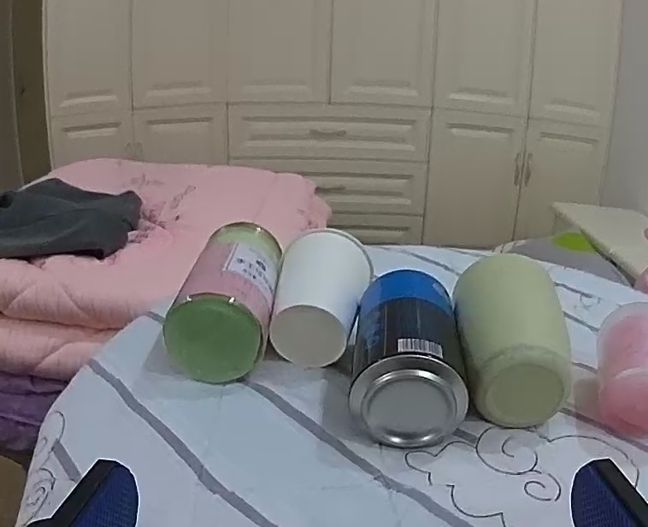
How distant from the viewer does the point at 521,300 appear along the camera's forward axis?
1.027 ft

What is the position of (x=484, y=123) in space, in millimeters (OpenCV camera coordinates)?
(627, -564, 1978)

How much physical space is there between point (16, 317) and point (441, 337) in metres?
0.86

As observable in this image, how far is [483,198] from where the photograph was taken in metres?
2.09

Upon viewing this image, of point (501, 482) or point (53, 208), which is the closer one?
point (501, 482)

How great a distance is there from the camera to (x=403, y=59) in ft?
6.22

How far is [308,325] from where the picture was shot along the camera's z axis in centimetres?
33.9

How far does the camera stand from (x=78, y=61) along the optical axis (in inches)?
74.49

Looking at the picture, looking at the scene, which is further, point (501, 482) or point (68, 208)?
point (68, 208)

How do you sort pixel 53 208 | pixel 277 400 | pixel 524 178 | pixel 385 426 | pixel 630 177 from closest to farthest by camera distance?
pixel 385 426
pixel 277 400
pixel 53 208
pixel 630 177
pixel 524 178

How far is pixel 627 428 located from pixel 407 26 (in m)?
1.87

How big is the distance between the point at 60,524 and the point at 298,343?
0.886 ft

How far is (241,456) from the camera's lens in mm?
269

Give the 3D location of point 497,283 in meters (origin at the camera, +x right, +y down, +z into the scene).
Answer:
(0.113, 0.012, 0.331)

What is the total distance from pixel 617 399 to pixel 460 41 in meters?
1.88

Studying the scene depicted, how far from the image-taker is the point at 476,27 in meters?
1.83

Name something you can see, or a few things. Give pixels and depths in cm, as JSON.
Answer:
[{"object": "blue-black metal can", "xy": [406, 362], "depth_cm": 26.2}, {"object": "green-bottomed pink-label jar", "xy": [222, 306], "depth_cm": 31.7}, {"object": "pink plastic cup", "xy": [641, 366], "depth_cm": 26.4}, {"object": "folded pink quilt", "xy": [90, 272], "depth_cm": 88.7}, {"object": "pale green cup", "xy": [513, 332], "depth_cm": 28.9}, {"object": "white paper cup", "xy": [318, 298], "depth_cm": 34.2}]

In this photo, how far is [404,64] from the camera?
1.90 meters
